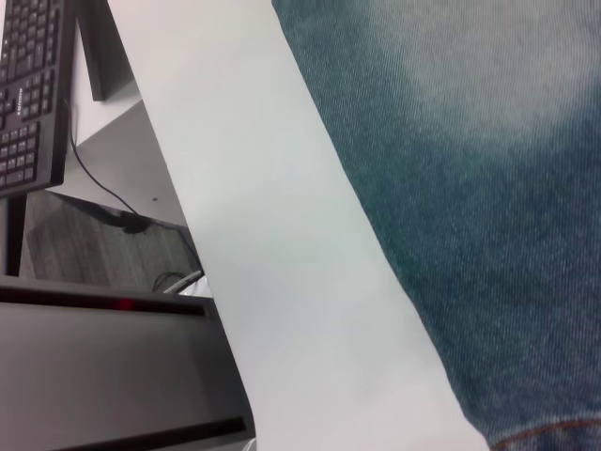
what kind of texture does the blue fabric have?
ribbed denim weave with a faded patch
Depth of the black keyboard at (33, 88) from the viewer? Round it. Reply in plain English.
The depth is 30 inches.
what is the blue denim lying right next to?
a plain white surface
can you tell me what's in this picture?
a close view of faded blue denim beside a white strip of surface, with part of a black keyboard, a cable and some grey furniture off to the left.
